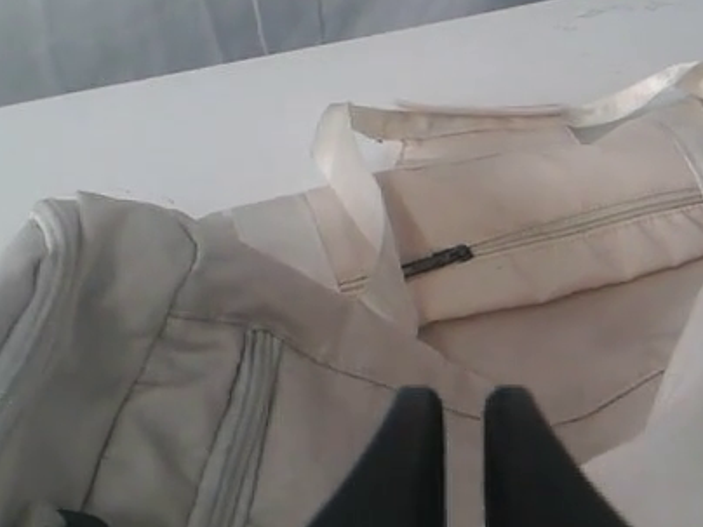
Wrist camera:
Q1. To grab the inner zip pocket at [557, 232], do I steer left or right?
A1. right

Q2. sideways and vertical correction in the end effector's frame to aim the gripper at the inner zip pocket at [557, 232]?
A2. It's 2.1 in right and 3.7 in down in the gripper's frame.

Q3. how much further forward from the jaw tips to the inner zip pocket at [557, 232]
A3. Estimated 12.7 in.

